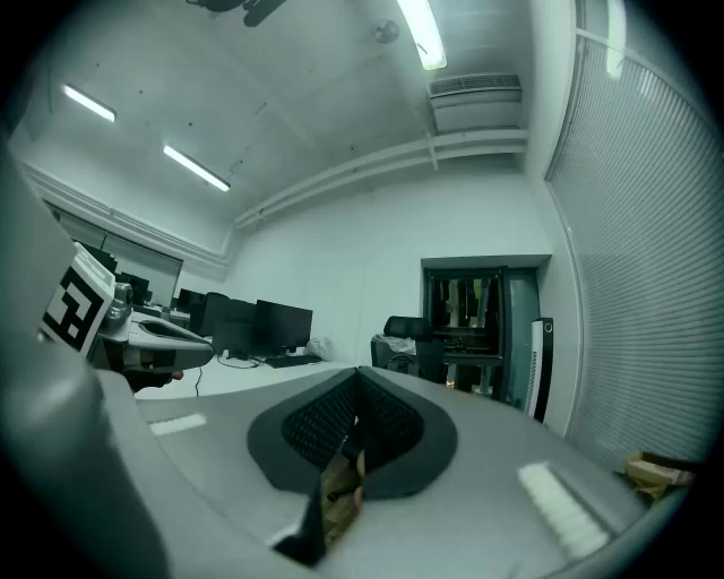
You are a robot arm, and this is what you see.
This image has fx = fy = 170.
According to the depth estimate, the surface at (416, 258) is 149 cm from the camera.
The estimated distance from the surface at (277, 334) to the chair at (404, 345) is 99 cm.
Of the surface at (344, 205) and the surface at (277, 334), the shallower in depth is the surface at (277, 334).
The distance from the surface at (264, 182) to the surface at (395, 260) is 272 cm.
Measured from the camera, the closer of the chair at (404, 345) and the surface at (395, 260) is the chair at (404, 345).
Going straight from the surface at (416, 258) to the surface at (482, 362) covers 109 cm.
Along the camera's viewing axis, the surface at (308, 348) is 149 cm out.
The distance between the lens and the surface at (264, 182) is 250 cm.
